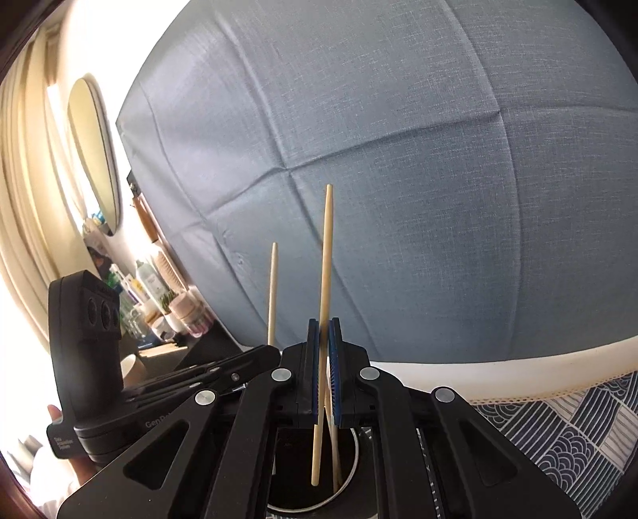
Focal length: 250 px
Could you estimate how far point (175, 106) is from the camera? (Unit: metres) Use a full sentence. From the lens, point (175, 106) is about 0.250 m away.
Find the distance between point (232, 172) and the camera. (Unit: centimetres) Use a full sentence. Point (232, 172) sits 27.3 cm from the camera.
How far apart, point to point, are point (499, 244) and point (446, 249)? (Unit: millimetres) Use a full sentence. The 3D distance between point (499, 244) and point (446, 249) comes to 54 mm.
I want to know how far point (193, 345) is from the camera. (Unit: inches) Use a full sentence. The z-distance from the camera to point (193, 345) is 19.9 in.
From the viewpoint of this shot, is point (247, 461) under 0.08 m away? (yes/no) Yes.
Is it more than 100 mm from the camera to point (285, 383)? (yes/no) No.
